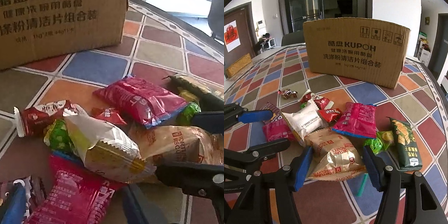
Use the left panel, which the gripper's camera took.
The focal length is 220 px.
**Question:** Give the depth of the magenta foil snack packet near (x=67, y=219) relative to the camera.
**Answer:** 4.0 inches.

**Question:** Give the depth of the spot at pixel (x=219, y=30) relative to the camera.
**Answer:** 51.0 inches.

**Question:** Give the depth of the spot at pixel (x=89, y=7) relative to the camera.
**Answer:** 9.4 inches.

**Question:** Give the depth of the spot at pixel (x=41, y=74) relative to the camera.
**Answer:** 9.4 inches.

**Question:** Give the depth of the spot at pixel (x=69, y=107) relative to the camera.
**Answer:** 6.9 inches.

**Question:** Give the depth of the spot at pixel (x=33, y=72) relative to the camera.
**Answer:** 9.5 inches.

